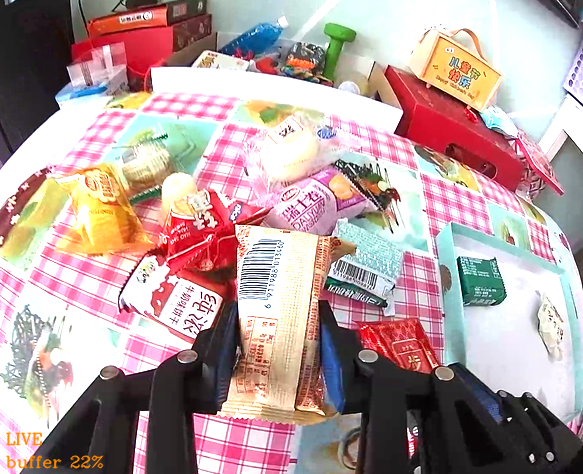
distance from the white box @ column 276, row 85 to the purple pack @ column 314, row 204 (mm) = 245
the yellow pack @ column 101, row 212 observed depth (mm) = 148
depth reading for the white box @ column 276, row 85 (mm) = 336
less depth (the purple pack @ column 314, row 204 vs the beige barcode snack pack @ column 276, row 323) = beige barcode snack pack
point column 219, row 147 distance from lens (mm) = 265
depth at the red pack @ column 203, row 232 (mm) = 161
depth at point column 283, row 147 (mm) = 218
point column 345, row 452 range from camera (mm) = 131
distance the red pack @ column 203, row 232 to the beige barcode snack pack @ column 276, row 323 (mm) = 87
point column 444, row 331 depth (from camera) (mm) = 195
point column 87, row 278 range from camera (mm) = 160
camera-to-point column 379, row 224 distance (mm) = 250
